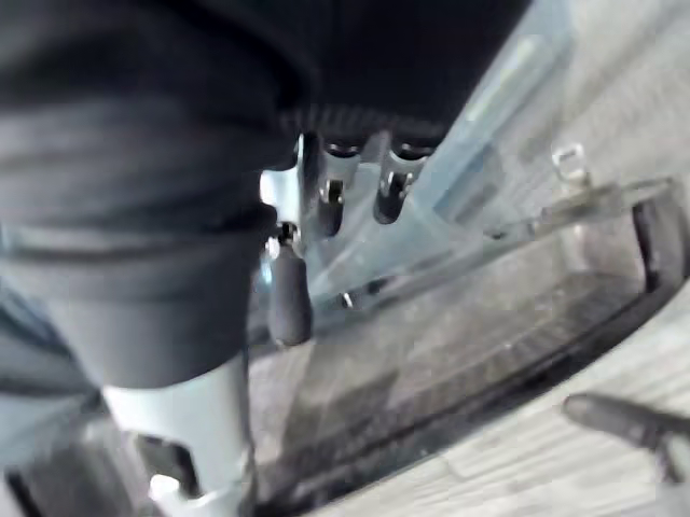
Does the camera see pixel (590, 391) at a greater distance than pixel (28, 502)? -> yes
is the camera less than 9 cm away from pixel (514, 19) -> yes
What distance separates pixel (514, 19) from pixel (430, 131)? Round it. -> 2 cm
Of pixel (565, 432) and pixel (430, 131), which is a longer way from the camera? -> pixel (565, 432)
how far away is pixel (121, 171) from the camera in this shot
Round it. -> 4 cm
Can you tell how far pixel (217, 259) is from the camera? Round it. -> 5 cm
